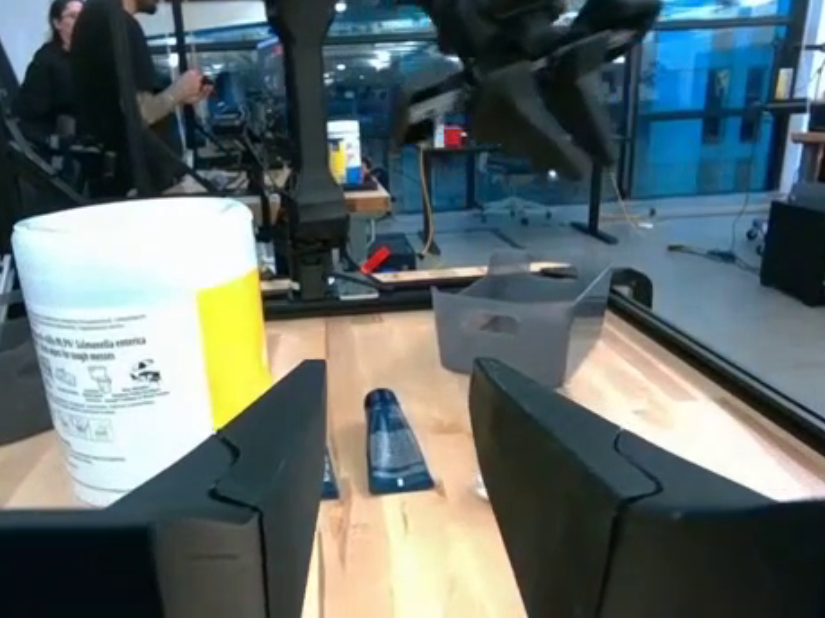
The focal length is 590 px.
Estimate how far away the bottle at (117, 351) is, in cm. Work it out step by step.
Actual span: about 9.6 cm
Edges: (40, 366), (261, 325)
Span in pixels = sqrt((261 - 40)^2 + (366 - 325)^2) = 225 px
Distance from the camera = focal length * actual span / span in pixels = 590 * 9.6 / 225 = 25.2 cm
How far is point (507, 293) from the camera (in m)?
0.722
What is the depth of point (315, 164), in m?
0.702
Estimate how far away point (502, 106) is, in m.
0.354
